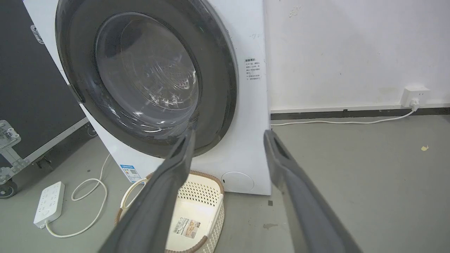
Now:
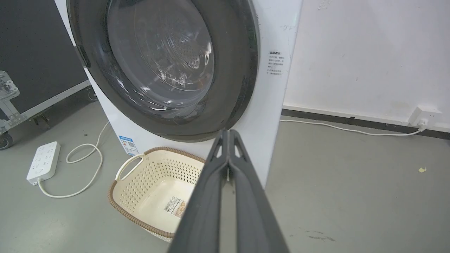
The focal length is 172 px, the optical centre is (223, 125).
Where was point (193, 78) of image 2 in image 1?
[183, 97]
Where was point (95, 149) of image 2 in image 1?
[99, 183]
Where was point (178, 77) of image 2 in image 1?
[171, 99]
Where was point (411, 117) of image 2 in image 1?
[402, 99]
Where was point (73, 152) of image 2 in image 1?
[77, 189]
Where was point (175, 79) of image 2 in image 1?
[168, 102]
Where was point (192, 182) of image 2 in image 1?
[198, 199]
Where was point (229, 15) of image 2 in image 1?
[202, 34]
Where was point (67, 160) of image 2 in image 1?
[73, 198]
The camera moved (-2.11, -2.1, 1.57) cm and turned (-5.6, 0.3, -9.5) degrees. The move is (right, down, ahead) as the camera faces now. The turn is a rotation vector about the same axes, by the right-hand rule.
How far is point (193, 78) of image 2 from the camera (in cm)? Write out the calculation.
Match in image 1: (183, 97)
Lens distortion: small
Corrected for the turn = (183, 97) rotated by (5.6, -0.3, 9.5) degrees = (188, 73)
Shift in x = 188 − 193 = -5 px, too small to triangulate
Estimated depth ≈ 46.9 cm
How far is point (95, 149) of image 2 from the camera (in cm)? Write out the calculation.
Match in image 1: (99, 183)
Lens distortion: small
Corrected for the turn = (99, 183) rotated by (5.6, -0.3, 9.5) degrees = (94, 144)
Shift in y = 144 − 149 = -5 px, too small to triangulate
Estimated depth ≈ 84.9 cm
